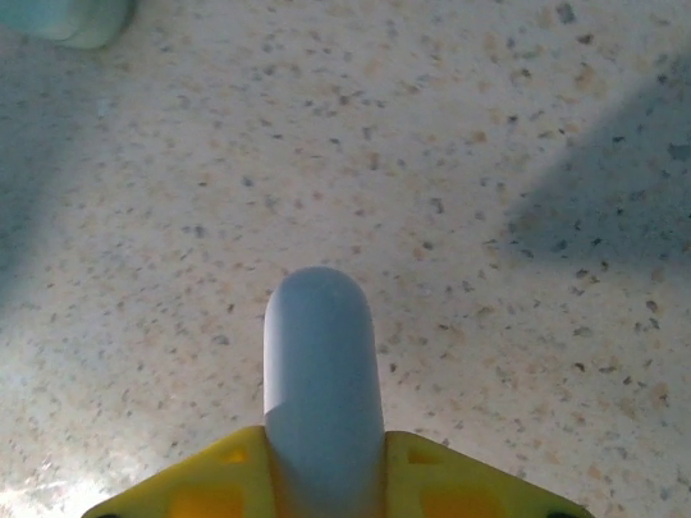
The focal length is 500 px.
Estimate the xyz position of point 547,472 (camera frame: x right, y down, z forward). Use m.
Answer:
(0.049, 0.052, 0.121)

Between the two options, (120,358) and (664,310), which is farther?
(120,358)

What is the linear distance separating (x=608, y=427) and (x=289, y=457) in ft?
0.256

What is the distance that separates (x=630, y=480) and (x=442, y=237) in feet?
0.232

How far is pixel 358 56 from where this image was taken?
142mm

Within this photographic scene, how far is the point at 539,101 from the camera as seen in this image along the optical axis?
12.0 centimetres

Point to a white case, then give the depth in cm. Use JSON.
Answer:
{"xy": [320, 335], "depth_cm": 8.8}

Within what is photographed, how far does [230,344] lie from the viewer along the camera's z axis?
16.7 centimetres

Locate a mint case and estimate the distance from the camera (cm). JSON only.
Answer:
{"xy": [55, 0], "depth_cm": 16.8}

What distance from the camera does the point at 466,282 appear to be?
0.425ft

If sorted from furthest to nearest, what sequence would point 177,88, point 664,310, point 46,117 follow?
point 46,117 > point 177,88 > point 664,310

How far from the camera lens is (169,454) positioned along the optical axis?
7.21 inches

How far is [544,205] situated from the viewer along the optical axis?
0.120m

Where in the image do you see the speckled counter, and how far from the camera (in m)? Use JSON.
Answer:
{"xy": [527, 117], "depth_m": 0.122}

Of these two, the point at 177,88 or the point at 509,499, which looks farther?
the point at 177,88

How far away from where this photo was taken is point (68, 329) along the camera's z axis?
211mm

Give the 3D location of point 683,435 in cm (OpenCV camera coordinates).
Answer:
(7.3, 3.8, 10.8)

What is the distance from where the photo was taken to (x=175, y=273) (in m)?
0.178

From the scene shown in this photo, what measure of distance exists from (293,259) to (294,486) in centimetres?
9.2
